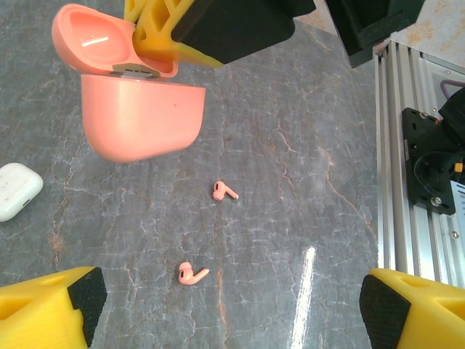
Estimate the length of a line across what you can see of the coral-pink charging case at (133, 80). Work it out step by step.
Actual size ≈ 5.4 cm
Edges: (112, 17), (159, 153)
Apparent size = √((159 - 112)² + (153 - 17)²) = 144 px
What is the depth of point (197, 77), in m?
0.443
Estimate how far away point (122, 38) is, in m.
0.112
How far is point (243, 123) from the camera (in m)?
0.418
